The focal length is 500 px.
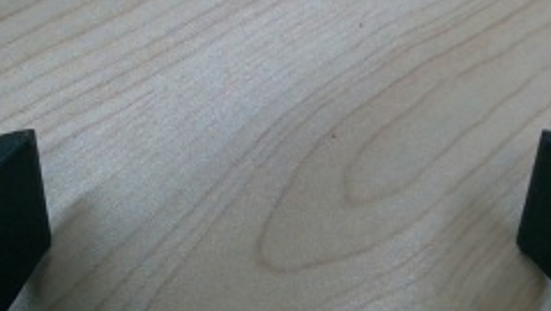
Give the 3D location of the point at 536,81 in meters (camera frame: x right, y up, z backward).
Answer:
(0.061, 0.017, -0.121)

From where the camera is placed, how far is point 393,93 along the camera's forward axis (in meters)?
0.118

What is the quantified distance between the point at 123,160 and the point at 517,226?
0.276 ft

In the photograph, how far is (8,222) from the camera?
74mm

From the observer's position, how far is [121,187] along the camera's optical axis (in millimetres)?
105

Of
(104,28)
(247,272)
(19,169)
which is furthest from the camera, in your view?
(104,28)

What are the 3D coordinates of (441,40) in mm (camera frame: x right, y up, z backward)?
(40, 28, -124)

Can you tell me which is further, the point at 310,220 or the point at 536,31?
the point at 536,31

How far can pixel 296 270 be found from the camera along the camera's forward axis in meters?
0.100

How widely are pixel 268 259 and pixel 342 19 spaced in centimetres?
6.2

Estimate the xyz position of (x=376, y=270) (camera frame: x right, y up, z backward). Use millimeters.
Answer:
(20, -23, -101)

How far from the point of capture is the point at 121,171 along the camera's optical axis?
0.350ft

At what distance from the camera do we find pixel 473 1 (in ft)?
0.426

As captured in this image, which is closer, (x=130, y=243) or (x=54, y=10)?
(x=130, y=243)

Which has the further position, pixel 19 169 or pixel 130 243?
pixel 130 243

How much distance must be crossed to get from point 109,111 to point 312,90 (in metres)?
0.047

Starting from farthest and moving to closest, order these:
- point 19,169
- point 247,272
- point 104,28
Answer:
point 104,28 > point 247,272 > point 19,169

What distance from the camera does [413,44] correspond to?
4.85 inches

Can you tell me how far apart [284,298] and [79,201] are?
0.155ft

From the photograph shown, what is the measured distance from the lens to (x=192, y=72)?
0.117 m

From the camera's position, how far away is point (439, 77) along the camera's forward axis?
0.120m

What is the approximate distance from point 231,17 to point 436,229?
0.069 m

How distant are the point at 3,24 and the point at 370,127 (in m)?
0.093
